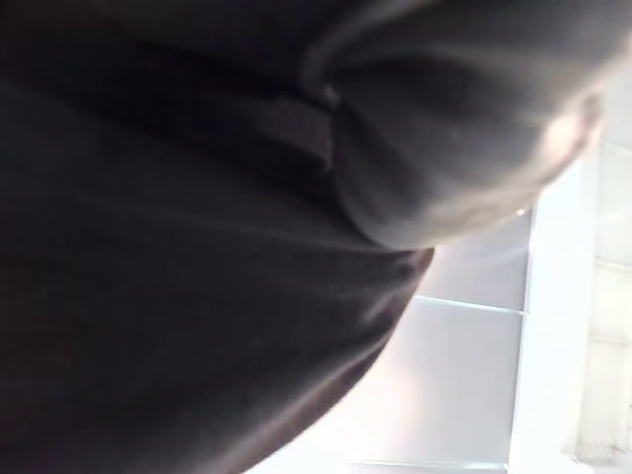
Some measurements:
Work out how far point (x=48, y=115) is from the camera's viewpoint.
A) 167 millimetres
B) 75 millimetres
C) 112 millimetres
B
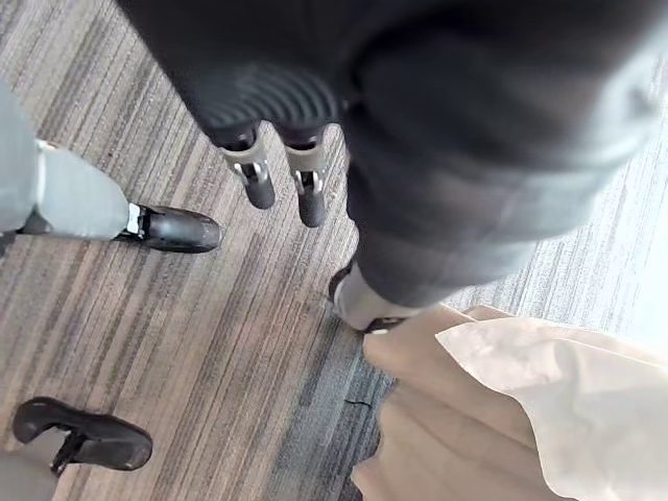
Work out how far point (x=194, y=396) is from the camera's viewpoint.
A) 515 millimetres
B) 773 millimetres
A
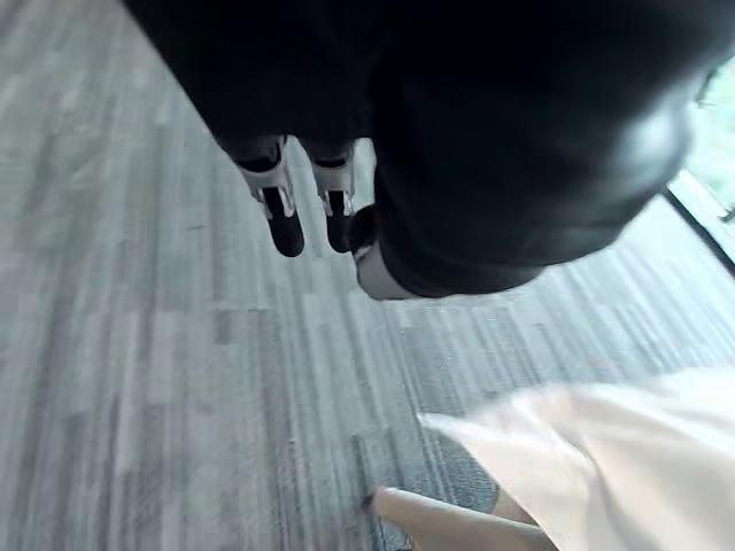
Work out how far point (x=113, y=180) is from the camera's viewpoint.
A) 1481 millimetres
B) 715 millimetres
B
